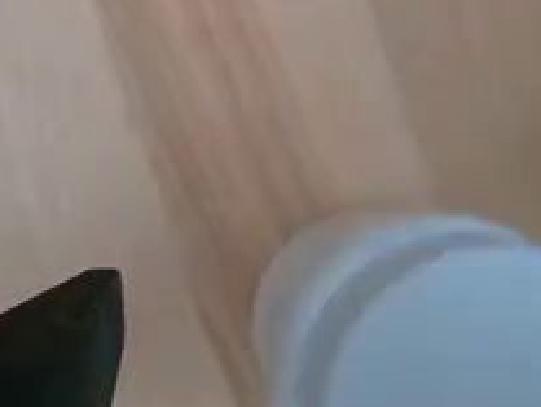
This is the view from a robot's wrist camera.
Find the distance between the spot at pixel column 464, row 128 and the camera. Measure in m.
0.152 meters
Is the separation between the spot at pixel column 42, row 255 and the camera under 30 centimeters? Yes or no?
yes
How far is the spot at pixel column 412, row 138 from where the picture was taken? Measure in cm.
15.1 centimeters
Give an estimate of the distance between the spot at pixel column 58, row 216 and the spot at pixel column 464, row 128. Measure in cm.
7.4 centimeters
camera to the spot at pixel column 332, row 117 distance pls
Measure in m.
0.149 meters
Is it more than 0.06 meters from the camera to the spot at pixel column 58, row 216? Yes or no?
yes
